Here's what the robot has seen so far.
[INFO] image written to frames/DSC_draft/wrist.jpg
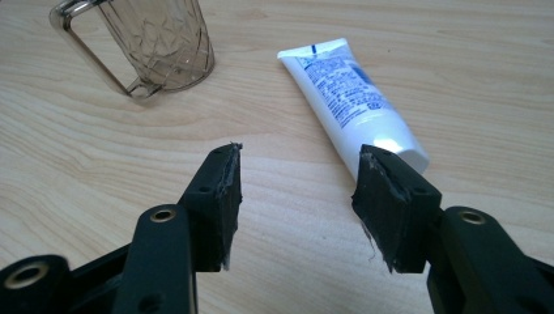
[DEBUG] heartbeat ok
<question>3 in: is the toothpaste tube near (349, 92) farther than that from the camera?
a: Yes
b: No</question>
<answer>a: Yes</answer>
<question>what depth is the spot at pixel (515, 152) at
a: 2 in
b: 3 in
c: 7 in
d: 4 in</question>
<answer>c: 7 in</answer>
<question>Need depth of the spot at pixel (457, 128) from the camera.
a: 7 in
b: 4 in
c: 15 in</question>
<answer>a: 7 in</answer>
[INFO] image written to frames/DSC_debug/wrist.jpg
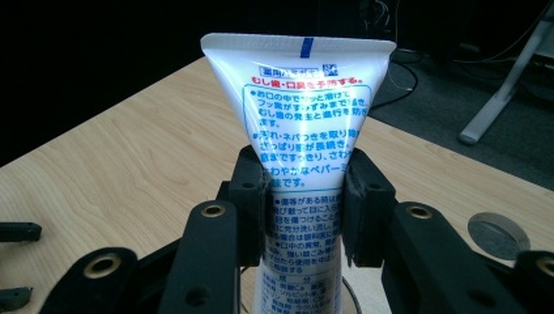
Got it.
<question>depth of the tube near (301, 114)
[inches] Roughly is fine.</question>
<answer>3 in</answer>
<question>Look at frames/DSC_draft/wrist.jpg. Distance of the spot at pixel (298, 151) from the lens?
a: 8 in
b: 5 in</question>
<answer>a: 8 in</answer>
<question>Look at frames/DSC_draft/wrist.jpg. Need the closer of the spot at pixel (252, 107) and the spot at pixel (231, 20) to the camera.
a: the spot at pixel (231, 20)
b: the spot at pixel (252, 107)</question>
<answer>b: the spot at pixel (252, 107)</answer>
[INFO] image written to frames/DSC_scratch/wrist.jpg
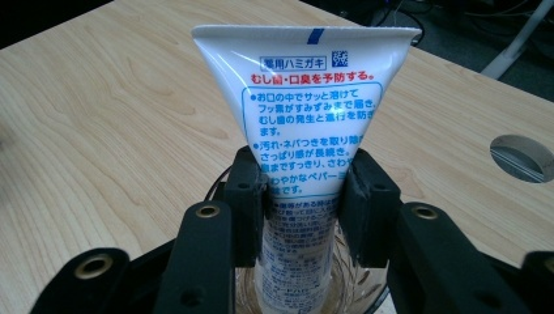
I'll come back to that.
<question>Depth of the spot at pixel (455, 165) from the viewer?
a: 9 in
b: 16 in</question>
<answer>a: 9 in</answer>
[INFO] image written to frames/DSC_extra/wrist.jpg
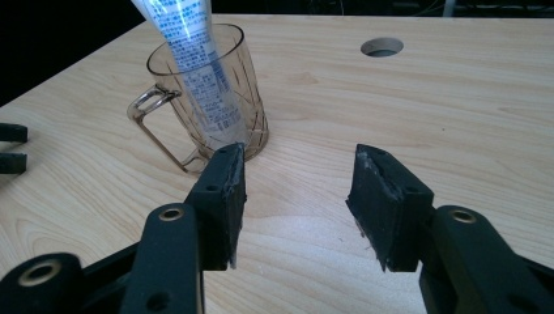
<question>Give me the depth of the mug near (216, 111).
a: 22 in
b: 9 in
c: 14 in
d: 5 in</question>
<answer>b: 9 in</answer>
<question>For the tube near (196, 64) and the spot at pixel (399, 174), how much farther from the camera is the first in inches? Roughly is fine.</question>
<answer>5 in</answer>
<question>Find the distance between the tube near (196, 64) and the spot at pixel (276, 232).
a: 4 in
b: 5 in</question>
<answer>b: 5 in</answer>
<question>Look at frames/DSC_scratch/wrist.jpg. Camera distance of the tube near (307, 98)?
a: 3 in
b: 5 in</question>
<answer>a: 3 in</answer>
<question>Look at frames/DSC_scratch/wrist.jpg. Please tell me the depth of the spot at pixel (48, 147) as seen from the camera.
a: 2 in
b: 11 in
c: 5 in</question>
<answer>b: 11 in</answer>
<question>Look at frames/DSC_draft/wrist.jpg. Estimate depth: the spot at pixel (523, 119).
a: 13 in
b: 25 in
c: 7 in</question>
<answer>c: 7 in</answer>
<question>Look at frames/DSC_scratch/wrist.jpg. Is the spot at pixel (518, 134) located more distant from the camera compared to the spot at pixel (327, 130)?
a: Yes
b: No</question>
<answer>a: Yes</answer>
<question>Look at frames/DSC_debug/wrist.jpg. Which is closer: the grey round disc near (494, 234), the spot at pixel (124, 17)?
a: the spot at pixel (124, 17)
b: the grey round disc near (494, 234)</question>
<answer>b: the grey round disc near (494, 234)</answer>
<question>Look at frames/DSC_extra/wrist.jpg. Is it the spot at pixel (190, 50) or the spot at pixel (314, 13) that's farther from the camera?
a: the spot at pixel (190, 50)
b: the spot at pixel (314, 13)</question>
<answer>b: the spot at pixel (314, 13)</answer>
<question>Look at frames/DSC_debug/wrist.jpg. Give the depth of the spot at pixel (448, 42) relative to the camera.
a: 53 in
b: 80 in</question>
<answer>a: 53 in</answer>
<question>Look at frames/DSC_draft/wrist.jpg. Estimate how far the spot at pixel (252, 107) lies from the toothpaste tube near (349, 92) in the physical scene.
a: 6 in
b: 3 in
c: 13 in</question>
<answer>b: 3 in</answer>
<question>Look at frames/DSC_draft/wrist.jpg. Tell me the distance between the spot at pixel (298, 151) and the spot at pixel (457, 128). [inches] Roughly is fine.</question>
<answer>4 in</answer>
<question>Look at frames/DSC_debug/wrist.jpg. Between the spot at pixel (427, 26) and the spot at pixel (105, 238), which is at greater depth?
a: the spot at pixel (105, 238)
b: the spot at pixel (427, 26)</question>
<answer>b: the spot at pixel (427, 26)</answer>
